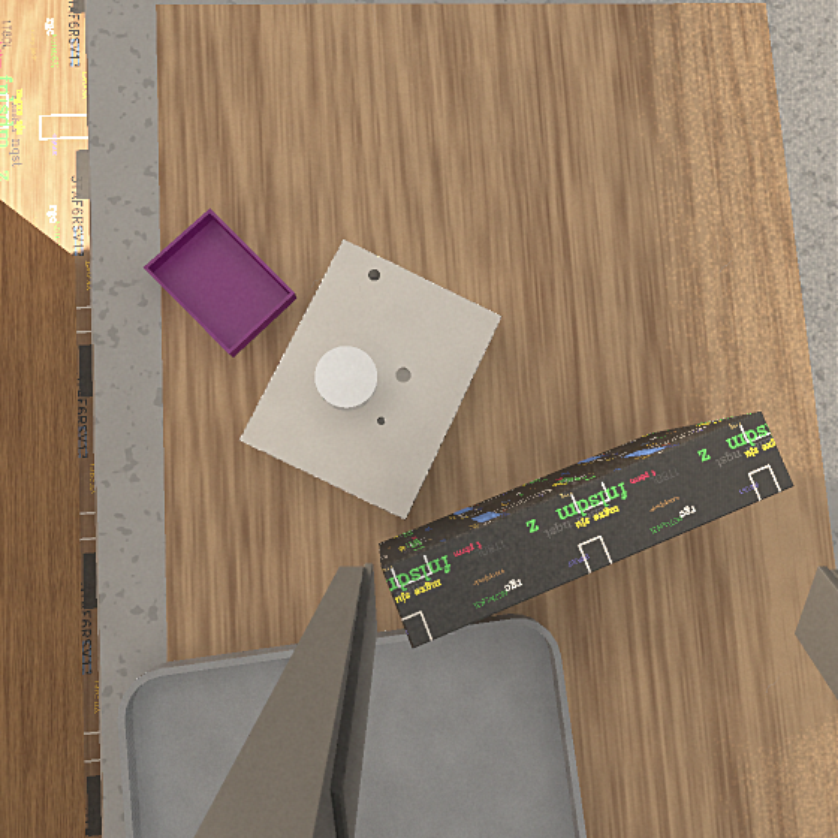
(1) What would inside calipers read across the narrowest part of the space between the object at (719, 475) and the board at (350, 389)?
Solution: approx. 0.7 cm
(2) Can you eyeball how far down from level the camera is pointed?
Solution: approx. 83 degrees
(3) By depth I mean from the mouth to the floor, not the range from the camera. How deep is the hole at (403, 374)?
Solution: approx. 0.5 cm
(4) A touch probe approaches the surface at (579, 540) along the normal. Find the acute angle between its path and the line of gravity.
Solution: approx. 0 degrees
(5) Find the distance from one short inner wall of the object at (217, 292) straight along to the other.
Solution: approx. 6.0 cm
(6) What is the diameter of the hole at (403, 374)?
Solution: approx. 0.8 cm
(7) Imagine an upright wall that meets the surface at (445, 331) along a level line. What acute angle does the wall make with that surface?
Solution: approx. 90 degrees
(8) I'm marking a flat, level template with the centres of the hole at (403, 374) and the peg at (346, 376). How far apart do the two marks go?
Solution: approx. 2.9 cm
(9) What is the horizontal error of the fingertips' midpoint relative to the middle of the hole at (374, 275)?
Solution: approx. 13.6 cm
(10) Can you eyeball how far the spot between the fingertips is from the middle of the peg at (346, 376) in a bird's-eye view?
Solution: approx. 9.0 cm
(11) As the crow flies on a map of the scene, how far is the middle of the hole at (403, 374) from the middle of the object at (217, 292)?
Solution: approx. 10.8 cm
